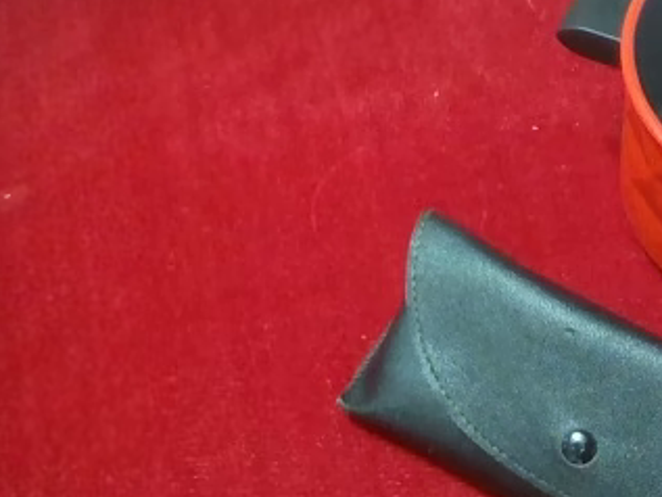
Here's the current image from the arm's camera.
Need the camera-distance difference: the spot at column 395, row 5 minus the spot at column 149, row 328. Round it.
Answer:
9 cm.
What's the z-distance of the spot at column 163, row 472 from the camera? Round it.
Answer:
41 cm.
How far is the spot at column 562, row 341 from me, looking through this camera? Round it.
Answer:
38 cm.
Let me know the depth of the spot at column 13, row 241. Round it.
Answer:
48 cm.
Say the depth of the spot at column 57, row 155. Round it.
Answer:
51 cm.
